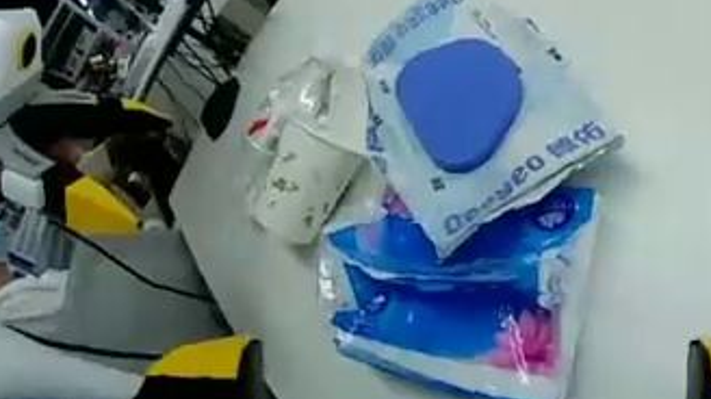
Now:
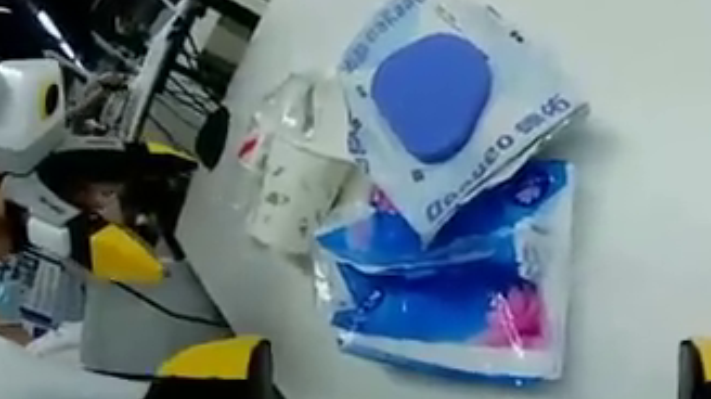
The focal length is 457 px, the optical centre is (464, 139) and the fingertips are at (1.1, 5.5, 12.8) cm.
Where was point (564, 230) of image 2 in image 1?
[586, 260]
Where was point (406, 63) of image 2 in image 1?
[435, 65]
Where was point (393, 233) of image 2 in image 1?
[403, 237]
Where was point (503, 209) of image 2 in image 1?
[525, 230]
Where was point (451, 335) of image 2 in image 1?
[457, 350]
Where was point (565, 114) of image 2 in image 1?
[600, 144]
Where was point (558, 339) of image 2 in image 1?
[565, 367]
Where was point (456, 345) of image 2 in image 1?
[460, 362]
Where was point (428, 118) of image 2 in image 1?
[453, 125]
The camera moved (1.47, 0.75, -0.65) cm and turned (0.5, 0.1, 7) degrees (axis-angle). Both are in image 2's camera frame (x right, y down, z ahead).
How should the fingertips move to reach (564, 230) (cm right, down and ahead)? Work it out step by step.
Same point in image 1: (586, 260)
Lens distortion: too large to triangulate
Estimated depth ~ 19.3 cm
Right of the camera ~ 4.4 cm
Down from the camera ~ 4.0 cm
From the fingertips = (right, down, depth) - fingertips = (4.4, 4.0, 19.3) - (1.1, 5.5, 12.8) = (3.3, -1.5, 6.5) cm
Between the fingers? no
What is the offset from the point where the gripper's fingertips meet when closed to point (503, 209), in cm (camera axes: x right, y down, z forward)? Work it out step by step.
Same point in image 1: (525, 230)
Lens distortion: small
Without the rotation = (525, 230) rotated by (-0.5, -0.1, -7) degrees = (535, 226)
Parallax in x = 535 - 503 = 32 px
Pixels from centre = 535 - 464 = 71 px
Depth = (focal length * move right - pixels from centre * move ahead) / parallax = (457 * 1.47 - 71 * (-0.65)) / 32 = (671.79 - (-46.15)) / 32 = 717.94 / 32 = 22.4 cm
Right of the camera = (x - centre x) * depth / focal length = (503 - 464) * 22.4 / 457 = 1.9 cm
Down from the camera = (y - centre y) * depth / focal length = (209 - 139) * 22.4 / 457 = 3.4 cm
From the fingertips = (right, down, depth) - fingertips = (1.9, 3.4, 22.4) - (1.1, 5.5, 12.8) = (0.8, -2.1, 9.6) cm
Between the fingers? no
